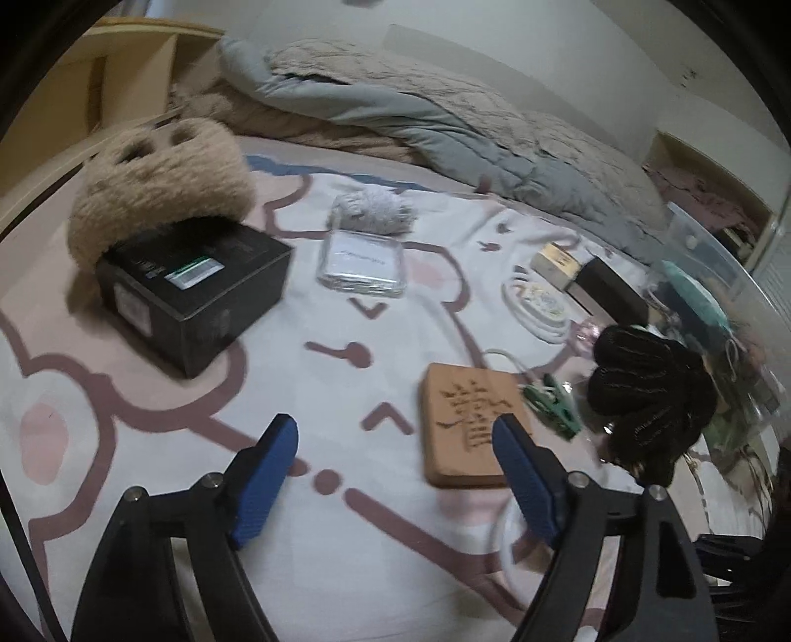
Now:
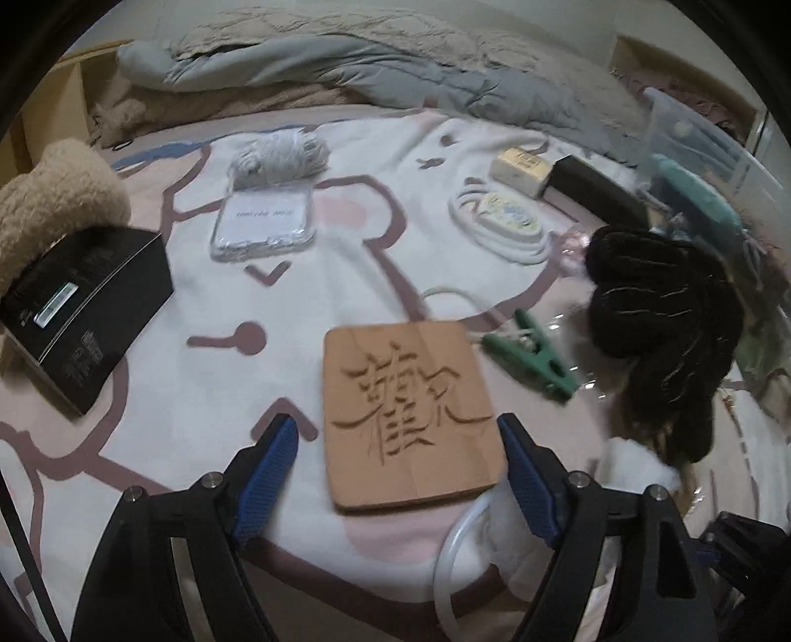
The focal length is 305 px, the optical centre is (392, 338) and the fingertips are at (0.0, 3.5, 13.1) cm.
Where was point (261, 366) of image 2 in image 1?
[368, 378]
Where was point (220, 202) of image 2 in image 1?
[322, 233]
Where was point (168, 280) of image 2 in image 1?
[281, 287]
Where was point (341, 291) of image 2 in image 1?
[426, 336]
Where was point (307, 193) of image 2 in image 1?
[398, 250]
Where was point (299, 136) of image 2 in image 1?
[396, 199]
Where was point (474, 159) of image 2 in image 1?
[522, 249]
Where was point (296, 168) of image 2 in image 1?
[390, 225]
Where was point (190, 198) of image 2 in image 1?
[291, 220]
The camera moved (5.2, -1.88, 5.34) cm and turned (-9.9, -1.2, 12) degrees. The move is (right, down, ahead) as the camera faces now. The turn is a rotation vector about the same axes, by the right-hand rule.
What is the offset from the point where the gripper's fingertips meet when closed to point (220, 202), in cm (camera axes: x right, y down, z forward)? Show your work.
Match in image 1: (322, 233)
Lens distortion: too large to triangulate
Depth ~ 19.7 cm
Right of the camera ~ -13.8 cm
Down from the camera ~ -10.9 cm
From the fingertips = (right, down, depth) - fingertips = (-13.8, -10.9, 19.7) - (0.0, 3.5, 13.1) = (-13.8, -14.4, 6.6) cm
Between the fingers? no
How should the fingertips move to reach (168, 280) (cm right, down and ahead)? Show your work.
Match in image 1: (281, 287)
Lens distortion: too large to triangulate
Depth ~ 14.2 cm
Right of the camera ~ -13.3 cm
Down from the camera ~ -3.5 cm
From the fingertips = (right, down, depth) - fingertips = (-13.3, -3.5, 14.2) - (0.0, 3.5, 13.1) = (-13.3, -7.0, 1.1) cm
Between the fingers? no
